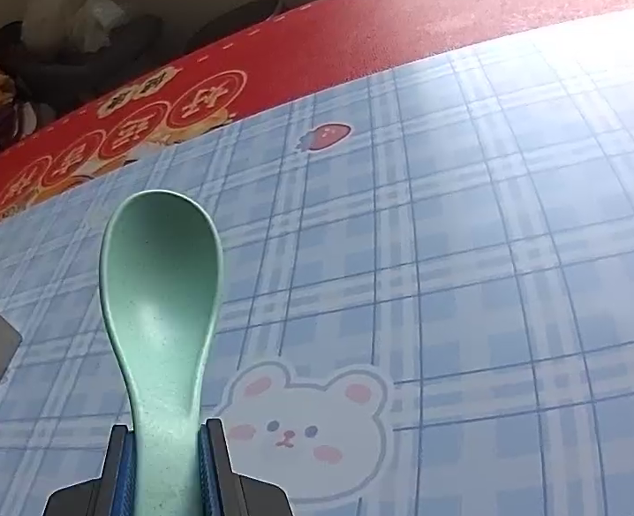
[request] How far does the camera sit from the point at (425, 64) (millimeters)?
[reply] 301 millimeters
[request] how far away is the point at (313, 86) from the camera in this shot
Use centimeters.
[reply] 33.8 centimeters
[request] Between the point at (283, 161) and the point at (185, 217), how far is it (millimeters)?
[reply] 134 millimeters
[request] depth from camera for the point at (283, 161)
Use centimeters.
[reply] 28.4 centimeters
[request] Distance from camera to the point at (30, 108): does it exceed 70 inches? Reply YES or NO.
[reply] NO
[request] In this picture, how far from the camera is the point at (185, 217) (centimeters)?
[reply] 15.8 centimeters
